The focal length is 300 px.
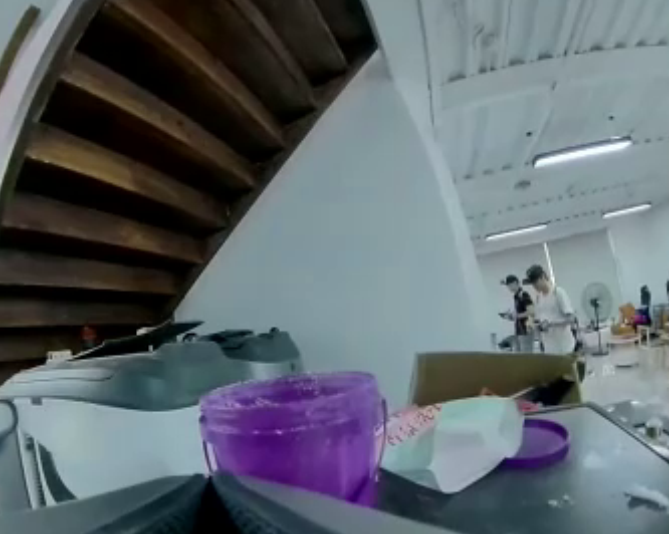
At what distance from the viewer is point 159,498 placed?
0.062 metres

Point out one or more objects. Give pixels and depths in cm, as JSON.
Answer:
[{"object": "purple tub", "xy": [294, 428], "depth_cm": 18.8}]

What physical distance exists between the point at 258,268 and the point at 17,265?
1.237 metres

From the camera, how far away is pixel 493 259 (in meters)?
5.099

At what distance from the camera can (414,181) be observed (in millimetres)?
1619

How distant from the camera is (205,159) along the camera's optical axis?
134.0 cm

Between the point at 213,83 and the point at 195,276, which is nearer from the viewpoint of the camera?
the point at 213,83

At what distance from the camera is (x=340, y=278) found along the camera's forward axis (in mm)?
1598

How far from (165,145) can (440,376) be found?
137.4cm

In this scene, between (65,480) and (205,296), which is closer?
(65,480)

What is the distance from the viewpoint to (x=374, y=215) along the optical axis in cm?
161.8

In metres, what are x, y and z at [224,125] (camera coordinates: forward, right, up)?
(1.381, -0.487, 0.707)

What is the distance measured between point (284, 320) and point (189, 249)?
27.98 inches

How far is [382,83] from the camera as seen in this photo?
1.717 m

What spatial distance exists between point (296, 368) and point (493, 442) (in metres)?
1.048

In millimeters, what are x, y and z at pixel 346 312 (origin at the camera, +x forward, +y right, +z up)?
(1565, 64, -224)

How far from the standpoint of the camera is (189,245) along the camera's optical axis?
1.678 metres
